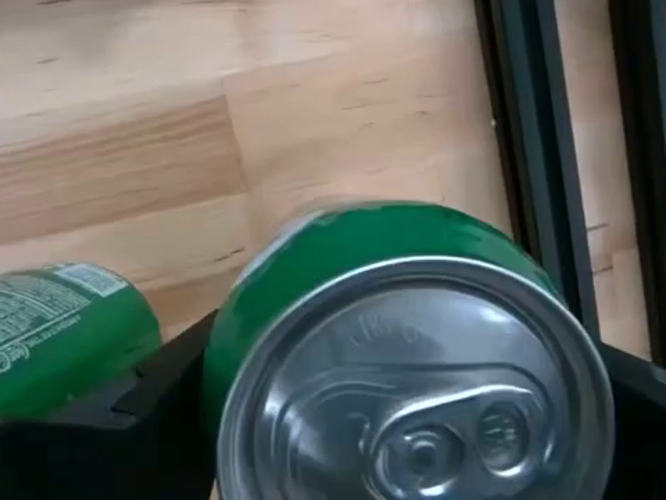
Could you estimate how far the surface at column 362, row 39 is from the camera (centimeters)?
16.6 centimeters
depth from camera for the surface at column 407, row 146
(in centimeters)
17.3 centimeters
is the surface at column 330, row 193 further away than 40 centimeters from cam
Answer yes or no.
no
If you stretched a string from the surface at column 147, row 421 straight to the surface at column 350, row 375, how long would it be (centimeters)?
2.9 centimeters
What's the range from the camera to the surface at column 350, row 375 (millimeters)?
67 millimeters
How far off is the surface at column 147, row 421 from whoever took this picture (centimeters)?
6.2 centimeters
